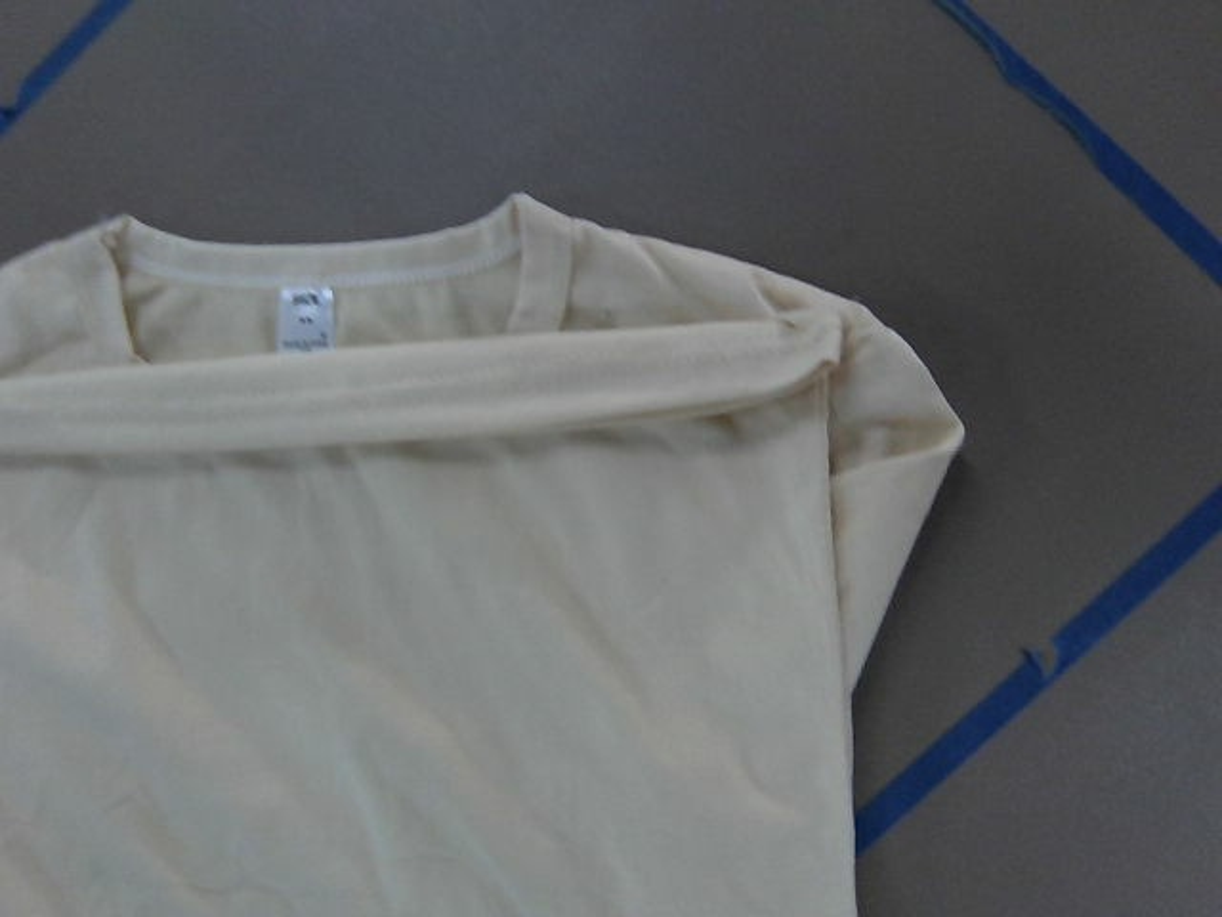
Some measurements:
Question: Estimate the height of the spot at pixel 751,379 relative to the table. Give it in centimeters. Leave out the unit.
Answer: 1.7

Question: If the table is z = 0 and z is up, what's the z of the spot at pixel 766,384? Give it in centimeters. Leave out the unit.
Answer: 1.7

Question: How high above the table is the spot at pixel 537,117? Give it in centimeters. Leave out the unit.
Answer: 0.0

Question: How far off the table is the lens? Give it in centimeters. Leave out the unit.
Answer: 29.4

